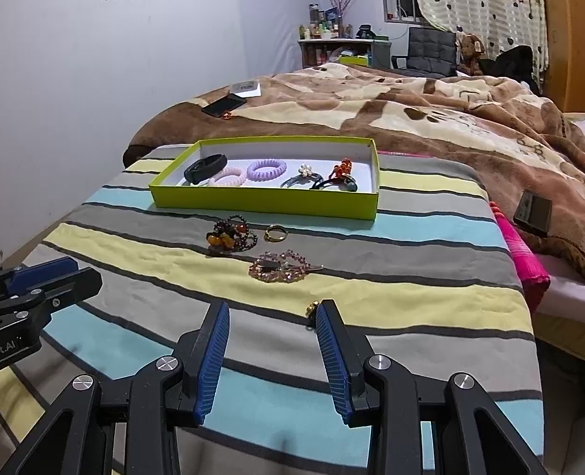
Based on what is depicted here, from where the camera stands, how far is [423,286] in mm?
218

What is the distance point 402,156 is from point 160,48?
1.623m

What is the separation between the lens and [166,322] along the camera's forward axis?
8.08 inches

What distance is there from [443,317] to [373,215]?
0.133m

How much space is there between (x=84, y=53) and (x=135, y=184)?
1297 mm

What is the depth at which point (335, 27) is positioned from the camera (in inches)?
84.83

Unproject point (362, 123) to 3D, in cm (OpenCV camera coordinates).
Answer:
(19.4, -30.7, 72.5)

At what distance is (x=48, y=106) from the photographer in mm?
928

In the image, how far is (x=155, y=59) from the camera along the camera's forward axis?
1307mm

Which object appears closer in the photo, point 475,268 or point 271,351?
point 271,351

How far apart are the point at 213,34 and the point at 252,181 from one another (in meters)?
1.797

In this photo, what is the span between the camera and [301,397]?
0.522 ft

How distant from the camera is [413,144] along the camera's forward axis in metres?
0.609

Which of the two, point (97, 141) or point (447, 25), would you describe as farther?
point (447, 25)

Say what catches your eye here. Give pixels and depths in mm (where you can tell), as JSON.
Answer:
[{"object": "lime-green tray", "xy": [268, 203], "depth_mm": 308}, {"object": "amber bead bracelet", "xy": [228, 237]}, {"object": "dark small box", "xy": [533, 212]}, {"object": "gold ring", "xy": [275, 232]}]

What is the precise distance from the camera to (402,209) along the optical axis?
1.005 ft

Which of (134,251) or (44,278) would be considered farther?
(134,251)

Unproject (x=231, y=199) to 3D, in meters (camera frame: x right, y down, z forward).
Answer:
(-0.067, -0.042, 0.314)
